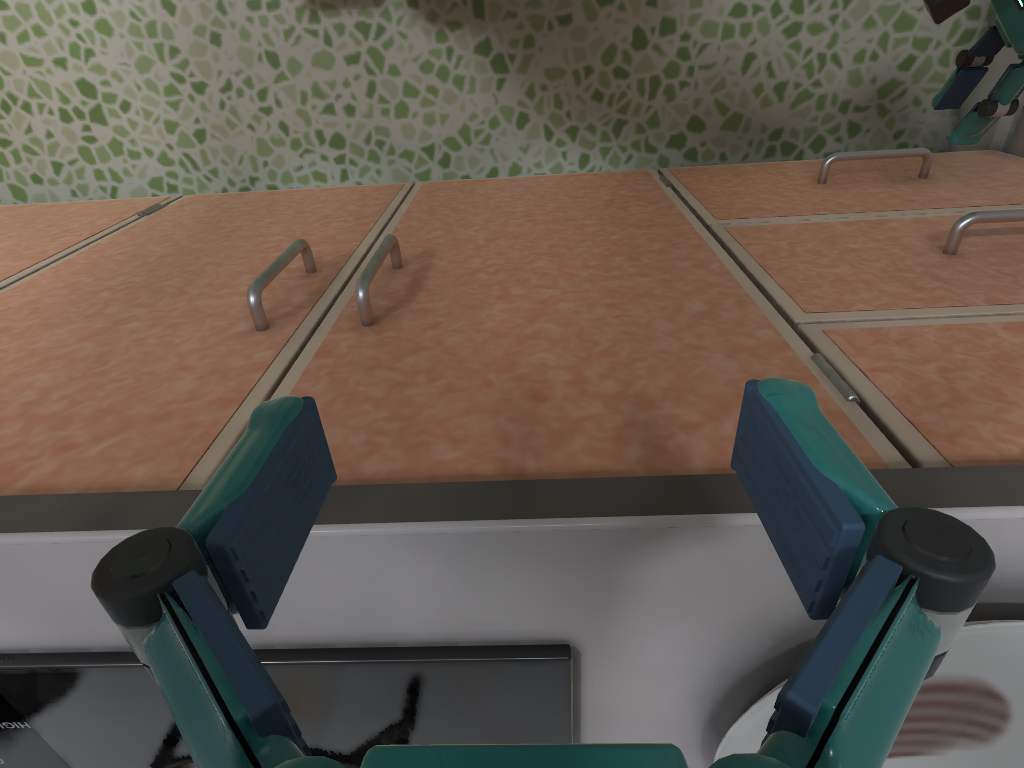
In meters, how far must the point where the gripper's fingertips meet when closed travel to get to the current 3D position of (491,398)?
0.208

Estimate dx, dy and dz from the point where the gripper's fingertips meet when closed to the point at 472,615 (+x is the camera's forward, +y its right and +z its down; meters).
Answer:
(0.111, -0.021, 0.089)

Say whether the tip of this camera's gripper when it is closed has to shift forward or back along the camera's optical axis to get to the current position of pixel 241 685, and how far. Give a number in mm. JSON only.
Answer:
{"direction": "back", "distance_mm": 63}

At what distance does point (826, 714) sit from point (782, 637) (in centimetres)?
21.2

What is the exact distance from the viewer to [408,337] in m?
0.418

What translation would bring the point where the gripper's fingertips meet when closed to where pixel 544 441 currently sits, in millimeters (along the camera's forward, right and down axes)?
(169, 13, 20)

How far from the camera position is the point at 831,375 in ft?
1.115

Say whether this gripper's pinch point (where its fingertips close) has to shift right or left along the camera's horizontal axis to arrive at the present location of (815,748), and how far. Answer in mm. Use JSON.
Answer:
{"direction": "right", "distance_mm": 32}

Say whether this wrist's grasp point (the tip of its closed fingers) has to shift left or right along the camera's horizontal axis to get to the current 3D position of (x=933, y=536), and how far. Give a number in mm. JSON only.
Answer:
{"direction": "right", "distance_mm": 59}

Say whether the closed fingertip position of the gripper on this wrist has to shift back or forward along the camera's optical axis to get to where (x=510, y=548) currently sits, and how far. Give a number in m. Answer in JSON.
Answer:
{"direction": "forward", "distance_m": 0.088}

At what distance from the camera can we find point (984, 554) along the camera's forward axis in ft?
0.270

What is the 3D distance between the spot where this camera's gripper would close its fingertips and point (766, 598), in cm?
16.3

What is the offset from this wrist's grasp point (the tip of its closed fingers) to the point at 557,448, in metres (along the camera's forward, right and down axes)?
(0.164, 0.020, 0.023)

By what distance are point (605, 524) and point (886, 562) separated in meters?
0.138

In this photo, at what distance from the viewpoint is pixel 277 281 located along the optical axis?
1.736 ft

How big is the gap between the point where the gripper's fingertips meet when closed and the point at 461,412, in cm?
20.0

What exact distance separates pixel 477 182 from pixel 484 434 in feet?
1.940

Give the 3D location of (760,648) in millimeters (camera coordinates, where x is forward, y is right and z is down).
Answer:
(255, 110, 118)

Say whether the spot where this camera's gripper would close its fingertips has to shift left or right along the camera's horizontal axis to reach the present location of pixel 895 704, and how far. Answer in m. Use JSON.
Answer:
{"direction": "right", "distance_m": 0.046}

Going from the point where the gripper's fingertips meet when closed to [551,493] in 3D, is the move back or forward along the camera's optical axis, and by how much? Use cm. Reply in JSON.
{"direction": "forward", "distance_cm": 9.6}
